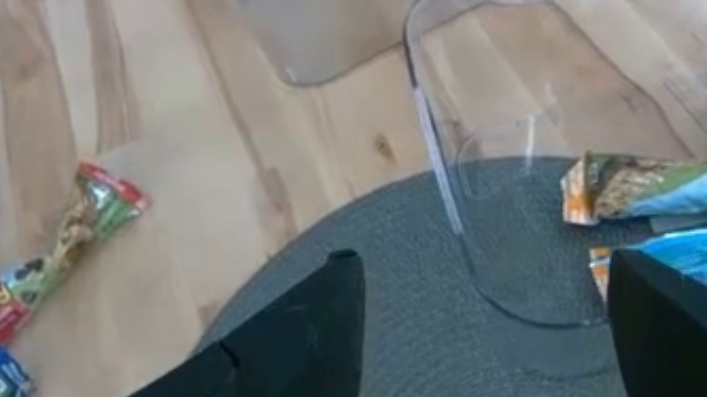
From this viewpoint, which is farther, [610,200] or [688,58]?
[688,58]

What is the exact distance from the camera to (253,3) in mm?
381

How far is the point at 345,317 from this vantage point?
0.089 m

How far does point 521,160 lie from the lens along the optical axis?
37.6 cm

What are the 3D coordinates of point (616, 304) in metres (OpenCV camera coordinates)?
(0.039, 0.016, 0.099)

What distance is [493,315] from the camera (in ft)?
1.106

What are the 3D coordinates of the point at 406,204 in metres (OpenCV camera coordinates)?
(0.030, 0.003, 0.380)

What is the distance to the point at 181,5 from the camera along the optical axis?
503mm

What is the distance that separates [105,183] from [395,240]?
0.169 metres

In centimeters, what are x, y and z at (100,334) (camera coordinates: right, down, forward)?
(-13.1, 7.1, 38.5)

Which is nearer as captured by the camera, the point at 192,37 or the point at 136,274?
the point at 136,274

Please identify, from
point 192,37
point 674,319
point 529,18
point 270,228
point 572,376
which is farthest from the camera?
point 192,37

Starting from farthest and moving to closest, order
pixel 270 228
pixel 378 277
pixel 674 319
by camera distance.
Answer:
pixel 270 228 > pixel 378 277 > pixel 674 319

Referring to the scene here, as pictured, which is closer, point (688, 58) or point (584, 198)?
point (584, 198)

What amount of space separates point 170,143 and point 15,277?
0.113m

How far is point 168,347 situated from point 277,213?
3.51 inches

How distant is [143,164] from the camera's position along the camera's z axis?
0.437 m

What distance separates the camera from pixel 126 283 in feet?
1.303

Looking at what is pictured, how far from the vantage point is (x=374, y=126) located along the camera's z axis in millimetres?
412

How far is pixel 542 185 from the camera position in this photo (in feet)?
1.199

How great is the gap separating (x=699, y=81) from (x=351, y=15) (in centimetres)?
20.5

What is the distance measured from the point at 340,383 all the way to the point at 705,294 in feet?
0.158

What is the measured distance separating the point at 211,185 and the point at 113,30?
0.165m
